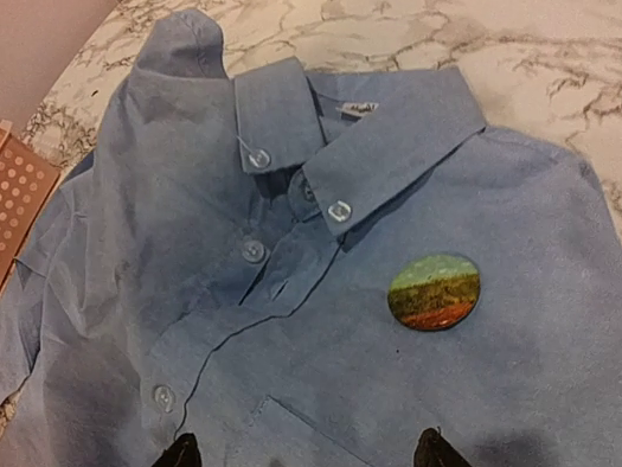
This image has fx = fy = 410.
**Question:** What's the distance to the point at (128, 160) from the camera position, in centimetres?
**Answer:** Approx. 21.0 cm

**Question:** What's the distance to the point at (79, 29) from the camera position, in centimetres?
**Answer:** Approx. 58.8 cm

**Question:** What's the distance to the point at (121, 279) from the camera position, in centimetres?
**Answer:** Approx. 18.4 cm

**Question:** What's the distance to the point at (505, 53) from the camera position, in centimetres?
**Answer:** Approx. 23.4 cm

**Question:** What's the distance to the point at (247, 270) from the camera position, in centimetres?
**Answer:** Approx. 20.5 cm

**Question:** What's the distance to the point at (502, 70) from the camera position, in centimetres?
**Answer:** Approx. 22.9 cm

